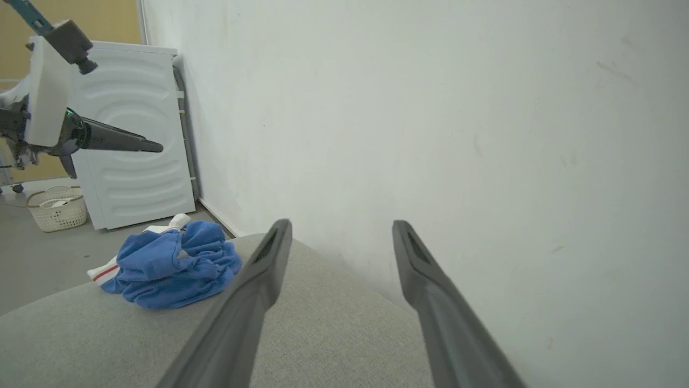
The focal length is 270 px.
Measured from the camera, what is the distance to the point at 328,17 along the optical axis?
507mm

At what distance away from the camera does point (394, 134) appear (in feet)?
1.454

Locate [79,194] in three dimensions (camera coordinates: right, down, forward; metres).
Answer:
(-1.465, 0.012, 1.442)

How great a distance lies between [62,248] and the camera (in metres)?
1.174

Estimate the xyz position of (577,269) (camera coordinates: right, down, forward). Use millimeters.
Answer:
(262, 85, 284)

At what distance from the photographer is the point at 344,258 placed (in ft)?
2.053

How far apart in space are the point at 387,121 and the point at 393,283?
0.305 metres

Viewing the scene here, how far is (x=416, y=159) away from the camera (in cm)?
42.1

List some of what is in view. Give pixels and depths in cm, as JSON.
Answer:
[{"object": "white washing machine", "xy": [141, 185], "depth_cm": 135.5}, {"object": "pale basket", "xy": [57, 208], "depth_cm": 127.5}, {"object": "garment", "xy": [171, 266], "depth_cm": 30.8}]

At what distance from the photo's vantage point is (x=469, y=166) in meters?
0.357

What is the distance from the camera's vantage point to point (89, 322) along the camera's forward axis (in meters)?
0.321

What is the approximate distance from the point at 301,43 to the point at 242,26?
1.099ft

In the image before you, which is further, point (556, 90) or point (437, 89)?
point (437, 89)

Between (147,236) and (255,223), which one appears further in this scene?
(255,223)

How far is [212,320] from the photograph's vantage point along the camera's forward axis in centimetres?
6.7

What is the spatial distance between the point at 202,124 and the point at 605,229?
4.840 feet

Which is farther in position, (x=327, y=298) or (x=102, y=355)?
(x=327, y=298)

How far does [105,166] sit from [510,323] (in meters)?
1.642
